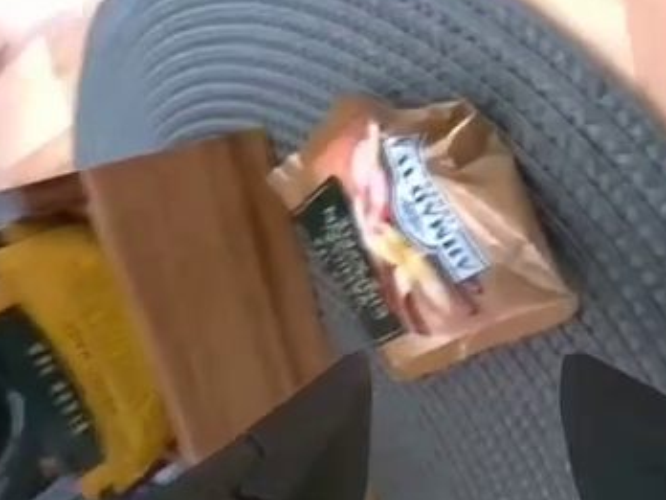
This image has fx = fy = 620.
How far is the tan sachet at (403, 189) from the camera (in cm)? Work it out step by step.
Actual size ≈ 6.3 cm
Endpoints: (347, 98), (499, 343)
Size in the image = √((499 - 347)² + (343 - 98)²) = 288 px
Depth = focal length × actual size / size in the image = 620 × 6.3 / 288 = 13.6 cm
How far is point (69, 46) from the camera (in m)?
0.26
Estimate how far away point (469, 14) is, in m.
0.11
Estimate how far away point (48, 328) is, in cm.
13.7
